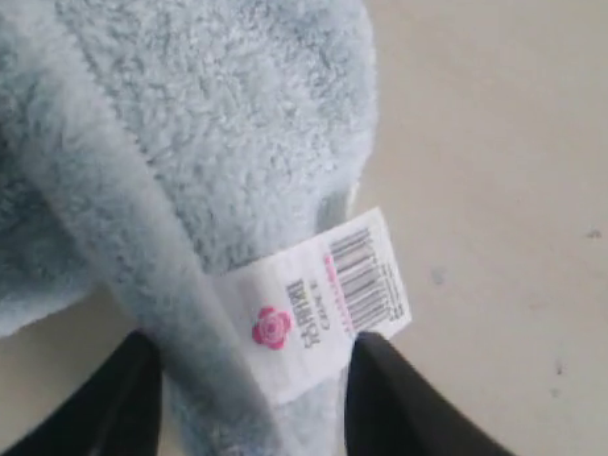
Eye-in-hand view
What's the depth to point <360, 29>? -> approximately 148 millimetres
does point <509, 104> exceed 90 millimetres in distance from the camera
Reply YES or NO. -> YES
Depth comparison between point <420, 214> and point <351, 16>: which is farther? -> point <420, 214>
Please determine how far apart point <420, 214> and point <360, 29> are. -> approximately 52 millimetres
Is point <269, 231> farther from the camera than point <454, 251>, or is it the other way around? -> point <454, 251>
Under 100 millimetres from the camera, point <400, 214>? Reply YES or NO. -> NO
